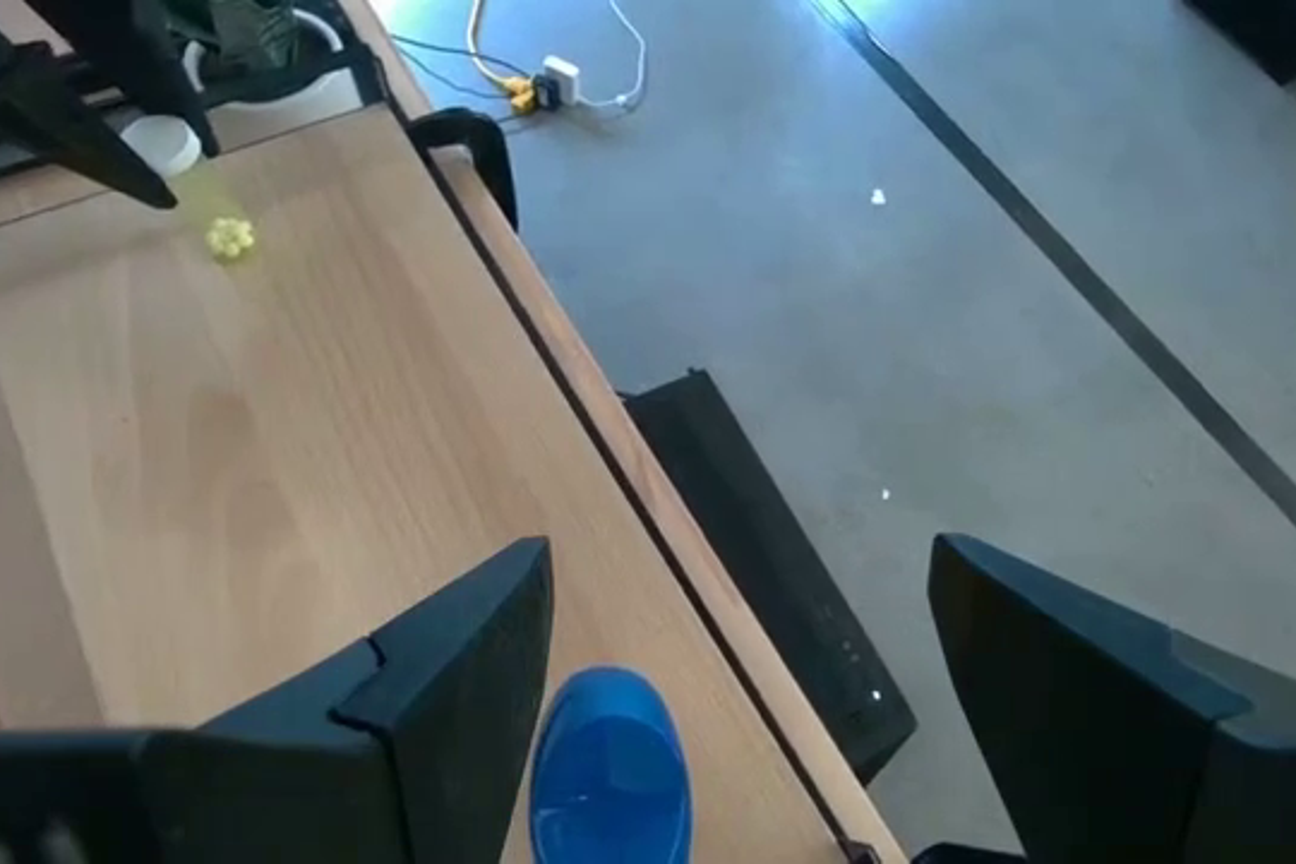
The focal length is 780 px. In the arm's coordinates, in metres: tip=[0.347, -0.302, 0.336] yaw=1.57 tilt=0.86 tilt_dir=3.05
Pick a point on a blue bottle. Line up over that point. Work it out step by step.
Blue bottle: pixel (613, 762)
Going straight down, the gripper lands at: (678, 700)
Gap right in the image ≈ -0.017 m
Gap up in the image ≈ -0.016 m
Image right, in the arm's axes = (cos(yaw), sin(yaw)) = (cos(1.57), sin(1.57)) = (0.001, 1.000)
Image up, in the arm's axes = (-sin(yaw), cos(yaw)) = (-1.000, 0.001)
Move = gap right × image right + gap up × image up = -0.017 × (0.001, 1.000) + (-0.016) × (-1.000, 0.001) = (0.016, -0.017) m
Target = tip + move = (0.347, -0.302) + (0.016, -0.017) = (0.363, -0.319) m
Distance to move = √(0.016² + (-0.017)²) = 0.023 m
Lined up before the move (within 0.02 m)? 0.023 ≥ 0.02, so no
